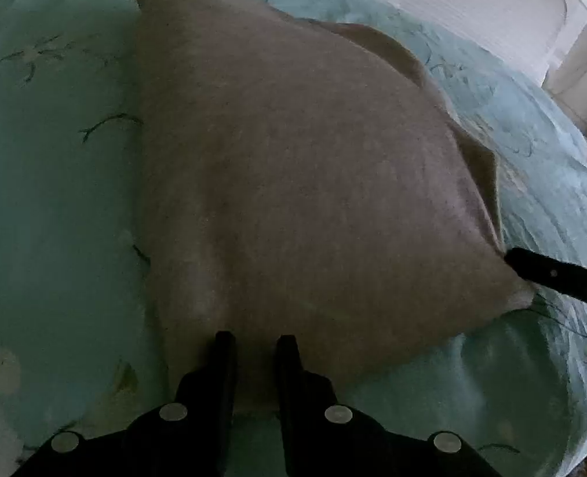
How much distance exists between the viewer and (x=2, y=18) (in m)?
0.199

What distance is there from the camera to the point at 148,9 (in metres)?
0.185

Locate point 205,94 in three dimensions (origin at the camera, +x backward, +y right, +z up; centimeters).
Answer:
(-15.4, -4.0, 6.8)

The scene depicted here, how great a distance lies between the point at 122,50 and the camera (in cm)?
21.7

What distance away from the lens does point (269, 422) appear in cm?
11.8

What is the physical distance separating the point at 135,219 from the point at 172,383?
0.248 feet

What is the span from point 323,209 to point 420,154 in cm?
7.9

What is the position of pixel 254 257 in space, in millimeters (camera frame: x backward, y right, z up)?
(-126, -14, -7)

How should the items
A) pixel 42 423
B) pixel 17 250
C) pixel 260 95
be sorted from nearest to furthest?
pixel 42 423
pixel 17 250
pixel 260 95

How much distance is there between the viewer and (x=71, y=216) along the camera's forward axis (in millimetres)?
136

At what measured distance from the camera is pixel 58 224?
13.1 cm

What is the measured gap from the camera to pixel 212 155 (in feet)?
0.461

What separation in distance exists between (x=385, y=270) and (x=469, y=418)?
98mm

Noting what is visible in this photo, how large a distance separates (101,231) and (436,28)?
2.213 feet

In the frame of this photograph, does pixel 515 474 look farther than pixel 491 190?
No

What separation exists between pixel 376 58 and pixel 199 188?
0.599ft

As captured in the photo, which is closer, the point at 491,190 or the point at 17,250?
the point at 17,250

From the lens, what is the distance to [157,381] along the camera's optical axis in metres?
0.112

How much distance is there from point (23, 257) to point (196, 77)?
0.115 meters

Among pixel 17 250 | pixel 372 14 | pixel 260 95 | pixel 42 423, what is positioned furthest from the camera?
pixel 372 14

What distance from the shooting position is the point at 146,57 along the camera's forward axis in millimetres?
173

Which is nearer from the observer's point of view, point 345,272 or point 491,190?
point 345,272

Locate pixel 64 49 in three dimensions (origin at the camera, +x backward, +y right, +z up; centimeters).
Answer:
(-19.9, -16.6, 14.5)
